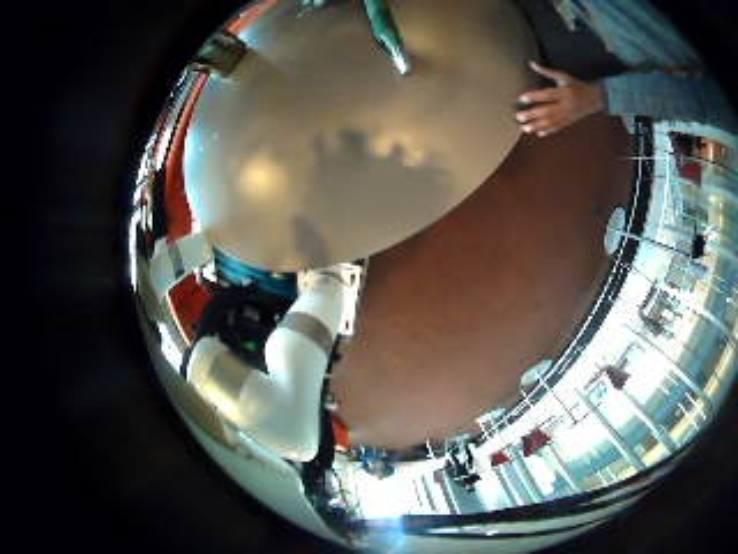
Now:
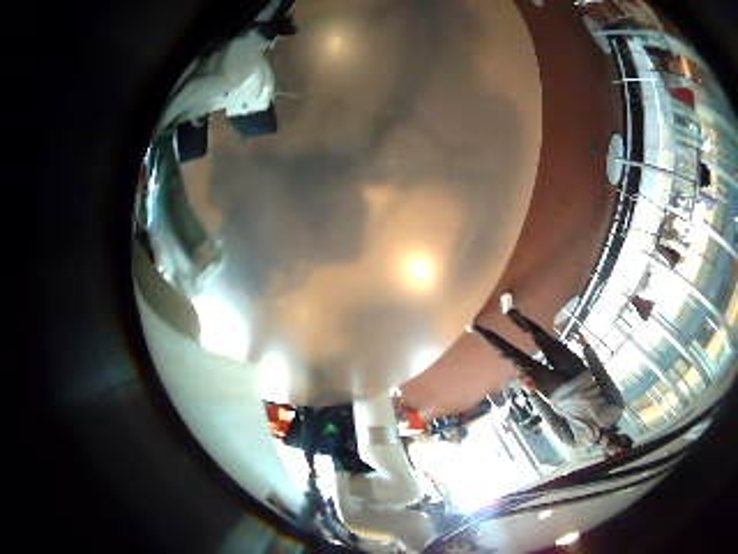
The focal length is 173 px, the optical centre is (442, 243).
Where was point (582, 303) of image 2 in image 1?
[554, 367]
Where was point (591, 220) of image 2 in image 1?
[580, 283]
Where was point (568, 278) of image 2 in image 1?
[546, 336]
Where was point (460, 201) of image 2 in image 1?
[490, 101]
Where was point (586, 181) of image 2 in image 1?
[583, 242]
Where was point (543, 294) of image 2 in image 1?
[517, 344]
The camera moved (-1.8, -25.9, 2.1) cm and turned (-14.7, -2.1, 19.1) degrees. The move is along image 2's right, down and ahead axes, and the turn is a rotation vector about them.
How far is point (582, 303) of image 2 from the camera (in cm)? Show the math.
Match in image 1: (554, 367)
Lens distortion: too large to triangulate
Depth by eye ≈ 242.3 cm
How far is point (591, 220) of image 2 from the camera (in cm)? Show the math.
Match in image 1: (580, 283)
Lens distortion: too large to triangulate
Depth by eye ≈ 160.6 cm
